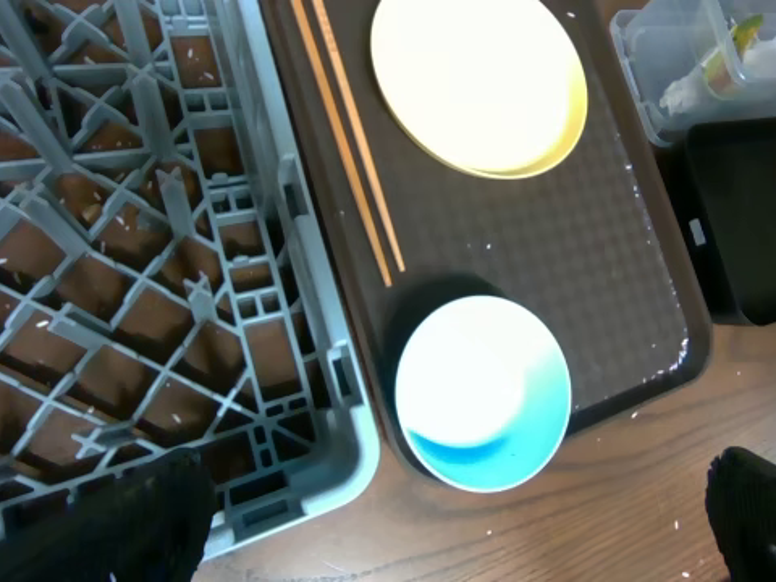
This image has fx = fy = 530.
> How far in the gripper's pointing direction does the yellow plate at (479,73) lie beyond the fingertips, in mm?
Around 388 mm
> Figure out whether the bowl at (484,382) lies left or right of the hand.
Right
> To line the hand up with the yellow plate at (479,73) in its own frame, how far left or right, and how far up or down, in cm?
Right by 2.1 cm; up by 4.4 cm
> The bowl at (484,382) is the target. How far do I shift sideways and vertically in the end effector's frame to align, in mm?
Right by 22 mm; down by 147 mm
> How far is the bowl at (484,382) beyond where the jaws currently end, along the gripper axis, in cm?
Around 23.3 cm
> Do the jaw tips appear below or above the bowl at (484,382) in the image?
Below
